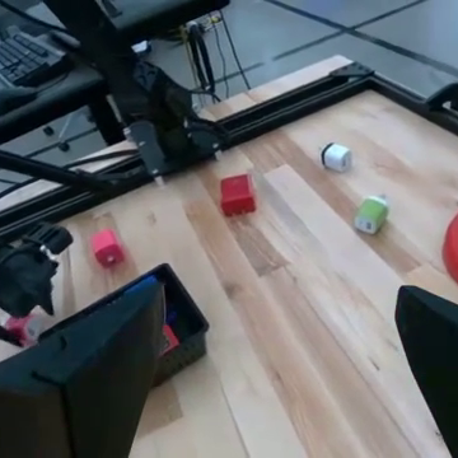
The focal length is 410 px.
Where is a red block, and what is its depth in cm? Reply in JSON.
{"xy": [238, 204], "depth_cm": 57.1}
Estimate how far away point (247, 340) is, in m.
0.431
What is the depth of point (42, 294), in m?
0.410
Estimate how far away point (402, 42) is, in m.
3.026
